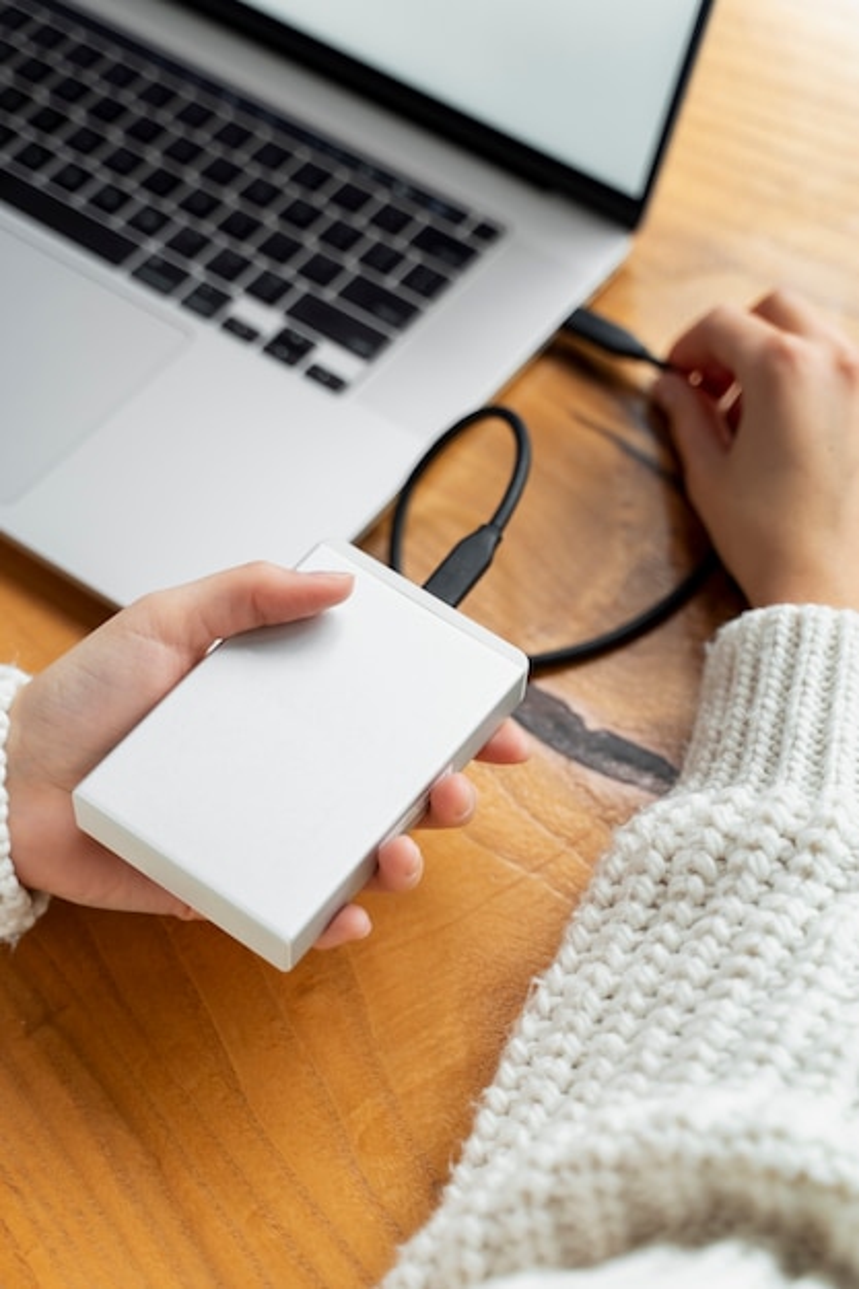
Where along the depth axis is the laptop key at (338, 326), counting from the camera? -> From where the picture was taken, the laptop key at (338, 326) is about 77.2 centimeters away.
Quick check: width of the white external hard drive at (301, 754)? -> The real width of the white external hard drive at (301, 754) is roughly 7.2 centimeters.
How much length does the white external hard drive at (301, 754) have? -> The length of the white external hard drive at (301, 754) is about 11.5 centimeters.
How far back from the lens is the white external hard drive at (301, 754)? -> Along the camera's viewing axis, the white external hard drive at (301, 754) is 61.5 centimeters out.
